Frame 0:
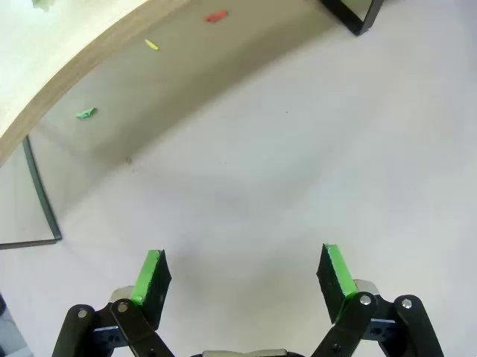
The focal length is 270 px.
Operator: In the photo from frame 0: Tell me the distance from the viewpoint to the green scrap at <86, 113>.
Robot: I'd estimate 26.7 cm.
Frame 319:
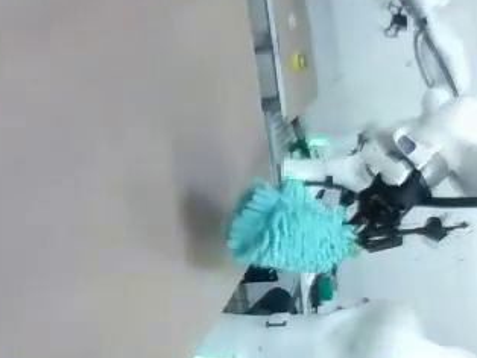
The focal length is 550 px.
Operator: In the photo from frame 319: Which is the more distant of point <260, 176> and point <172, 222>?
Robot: Point <260, 176>, by depth.
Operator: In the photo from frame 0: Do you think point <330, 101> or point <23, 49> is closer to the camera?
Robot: Point <23, 49> is the nearer one.
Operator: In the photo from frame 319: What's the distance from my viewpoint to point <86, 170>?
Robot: 38.7 cm.
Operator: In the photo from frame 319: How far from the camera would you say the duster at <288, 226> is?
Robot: I'd estimate 61.0 cm.
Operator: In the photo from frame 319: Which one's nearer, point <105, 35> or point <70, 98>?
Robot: Pretty sure it's point <70, 98>.
